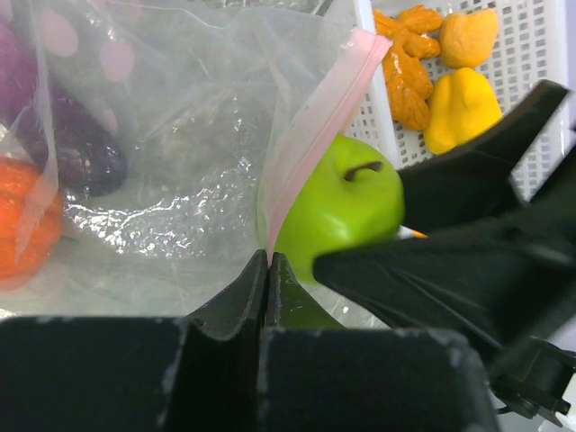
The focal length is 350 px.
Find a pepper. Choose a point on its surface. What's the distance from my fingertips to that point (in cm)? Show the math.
Where the fingertips would meet: pixel (272, 260), depth ≈ 14.9 cm
Pepper: pixel (463, 103), depth ≈ 36.4 cm
Forward = object depth − fingertip depth = 36.4 − 14.9 = 21.5 cm
Right of the fingertips ≈ 19.0 cm
Down from the fingertips ≈ -13.8 cm
Straight-line distance = √(forward² + right² + down²) = √(21.5² + 19.0² + (-13.8)²) = 31.8 cm
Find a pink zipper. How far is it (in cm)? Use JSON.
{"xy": [330, 105], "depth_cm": 17.4}
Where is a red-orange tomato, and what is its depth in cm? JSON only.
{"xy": [21, 175], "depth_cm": 25.7}
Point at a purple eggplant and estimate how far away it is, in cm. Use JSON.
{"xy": [93, 168], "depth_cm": 30.2}
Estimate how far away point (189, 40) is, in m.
0.311
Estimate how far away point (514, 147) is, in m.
0.180
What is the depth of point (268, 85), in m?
0.338
